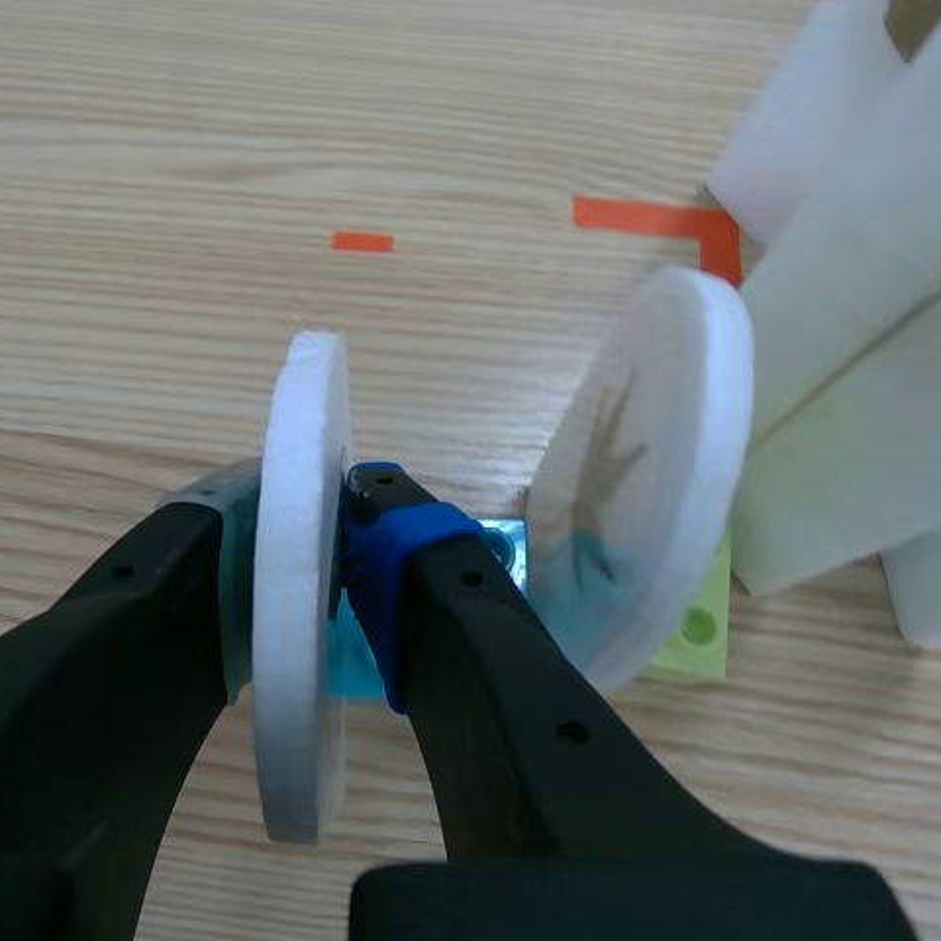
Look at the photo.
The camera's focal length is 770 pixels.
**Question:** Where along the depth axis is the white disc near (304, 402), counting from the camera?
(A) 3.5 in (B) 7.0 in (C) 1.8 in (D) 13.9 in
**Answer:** (A) 3.5 in

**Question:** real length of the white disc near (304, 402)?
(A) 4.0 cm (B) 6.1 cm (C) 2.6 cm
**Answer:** (B) 6.1 cm

